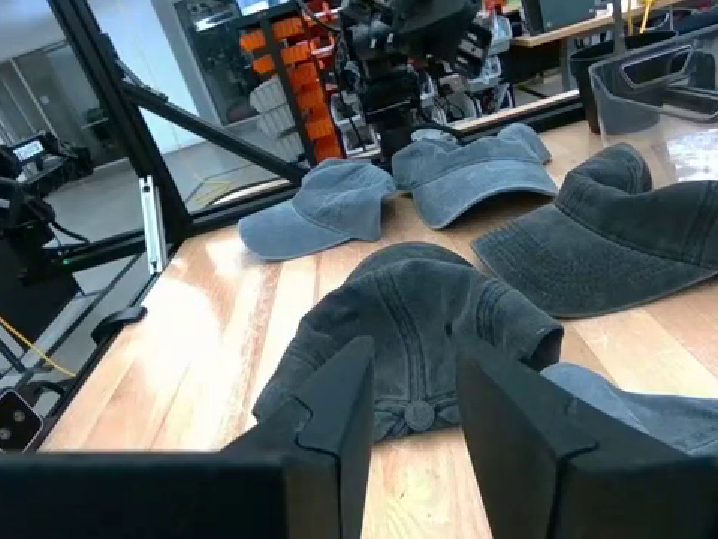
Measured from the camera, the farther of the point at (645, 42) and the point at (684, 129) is the point at (645, 42).
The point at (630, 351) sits 290 mm from the camera.
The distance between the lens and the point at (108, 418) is 398 mm.
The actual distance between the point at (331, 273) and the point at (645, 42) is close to 495 mm.
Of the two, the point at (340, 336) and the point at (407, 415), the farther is the point at (340, 336).
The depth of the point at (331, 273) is 512 mm.
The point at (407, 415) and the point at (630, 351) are 142 mm apart.
